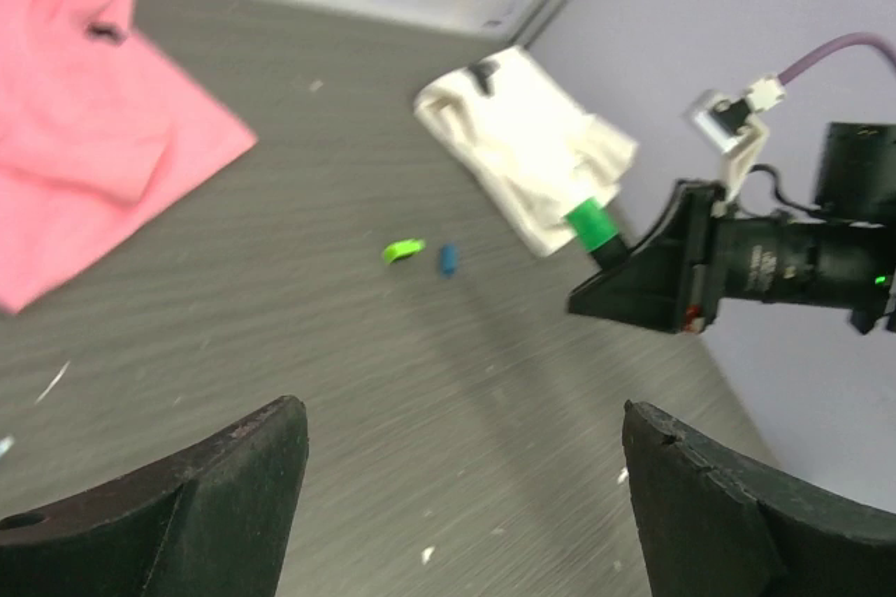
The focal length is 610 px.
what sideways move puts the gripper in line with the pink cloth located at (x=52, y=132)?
Left 251 millimetres

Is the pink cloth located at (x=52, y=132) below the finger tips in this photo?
No

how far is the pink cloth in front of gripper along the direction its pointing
Approx. 244 millimetres

